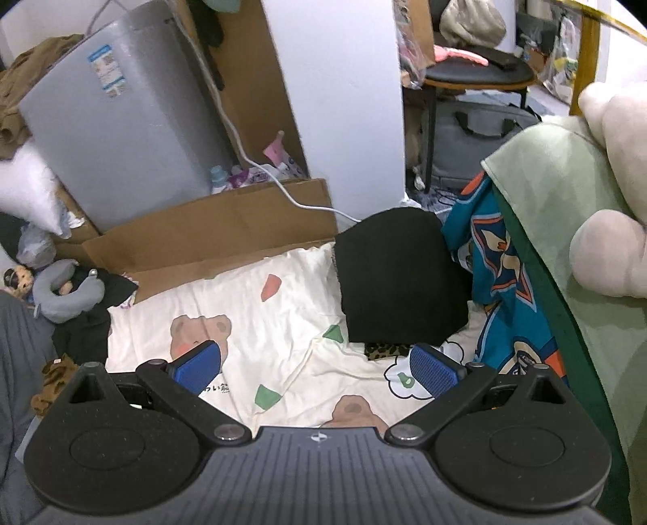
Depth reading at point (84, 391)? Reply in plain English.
Looks like 6.5 centimeters.

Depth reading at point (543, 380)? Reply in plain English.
Looks like 6.9 centimeters.

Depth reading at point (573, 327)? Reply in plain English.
Looks like 27.7 centimeters.

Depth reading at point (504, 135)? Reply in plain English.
Looks like 71.8 centimeters.

